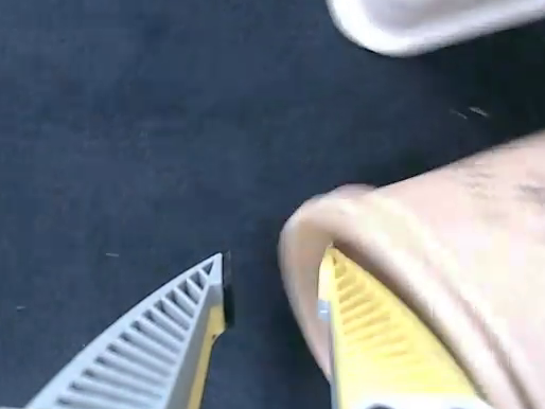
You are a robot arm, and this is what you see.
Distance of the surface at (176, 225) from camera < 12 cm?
no

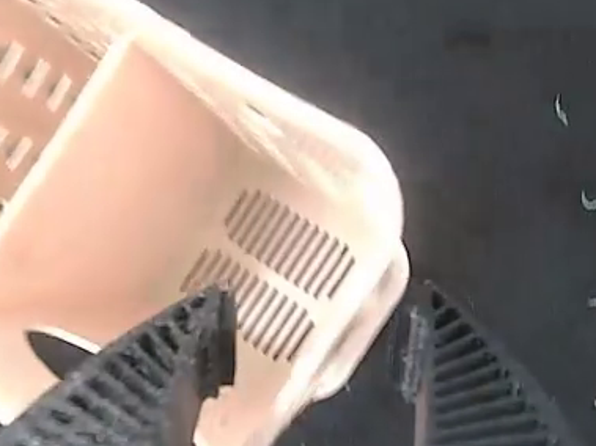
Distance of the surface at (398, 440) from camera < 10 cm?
no

